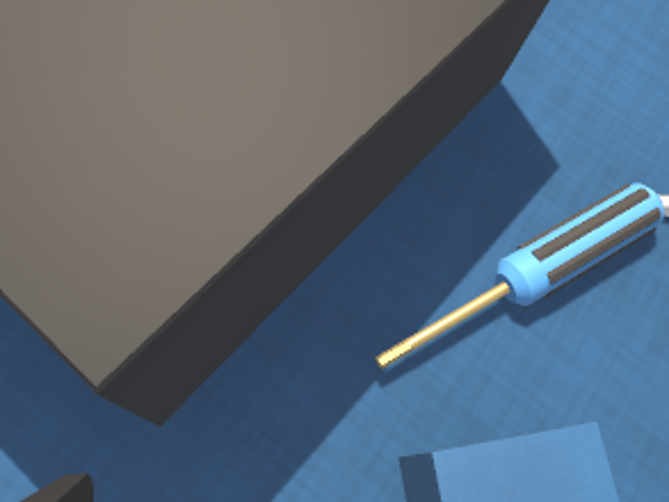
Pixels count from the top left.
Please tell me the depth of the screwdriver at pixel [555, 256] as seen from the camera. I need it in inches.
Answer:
7.9 in
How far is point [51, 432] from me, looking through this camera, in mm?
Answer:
188 mm
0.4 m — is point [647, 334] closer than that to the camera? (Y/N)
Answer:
Y
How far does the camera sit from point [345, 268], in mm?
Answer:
209 mm
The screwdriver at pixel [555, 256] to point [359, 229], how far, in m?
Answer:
0.060 m
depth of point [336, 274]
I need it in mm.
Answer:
208 mm
